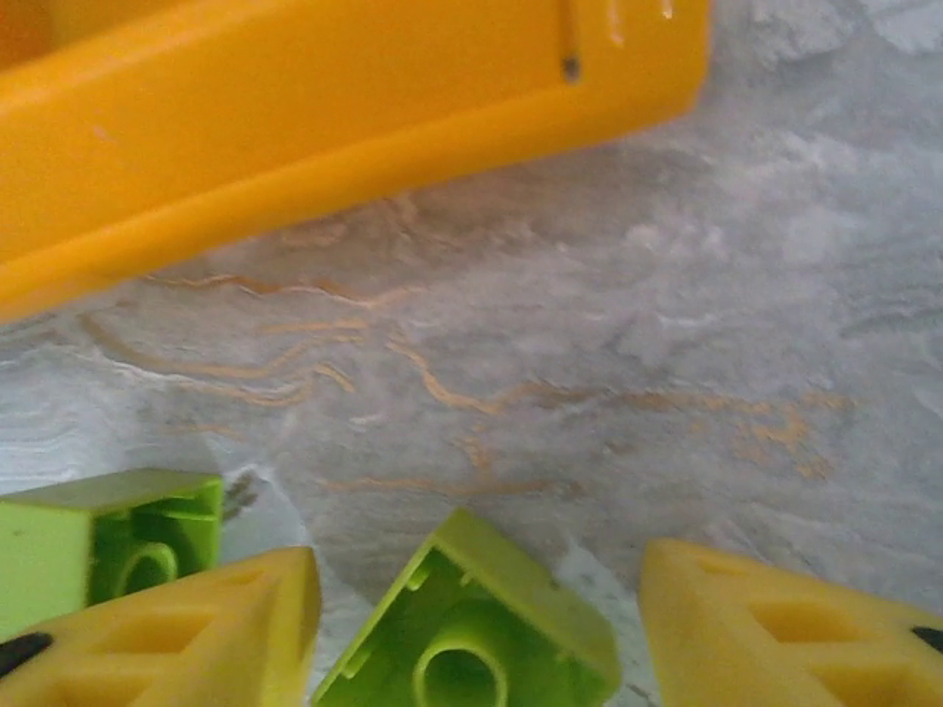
<question>Between saying the orange-yellow bin near x=171, y=128 is on the photo's right and saying it is on the photo's left, which is the mistake, the second or the first?
A: the first
B: the second</question>
<answer>A</answer>
<question>If this photo were mirrored left to right, would the part of the orange-yellow bin near x=171, y=128 end up on the left half?
A: yes
B: no</question>
<answer>B</answer>
